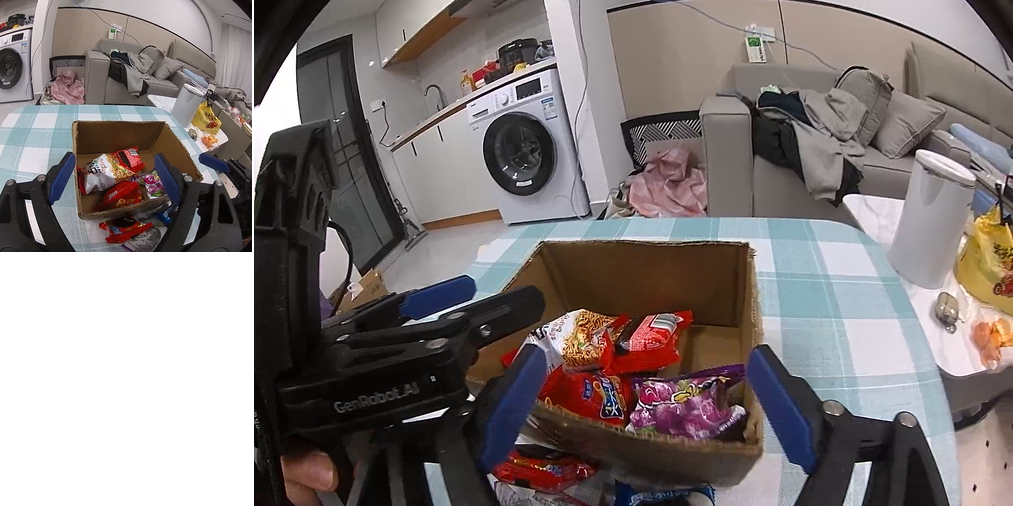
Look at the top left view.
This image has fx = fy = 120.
> Give me the range from the camera to the cardboard box seen at (x=118, y=134). Give it in centimeters. Number only.
28.5
> Pick the nearer of the spot at pixel (x=157, y=209) and the tabletop seen at (x=27, y=140).
spot at pixel (x=157, y=209)
> I'd like the distance from the camera to the spot at pixel (x=54, y=189). Give it in centimeters. Number only.
6.1
> How far away from the viewer does the spot at pixel (x=103, y=87) sit, in centimeters? Number only.
129.3
> Please report how much more distance separates the camera from the spot at pixel (x=153, y=81) than from the spot at pixel (x=195, y=93). Give it in centimeters. Number only.
98.4
> i need the depth for the spot at pixel (x=102, y=88)
Give it in centimeters. Number only.
129.7
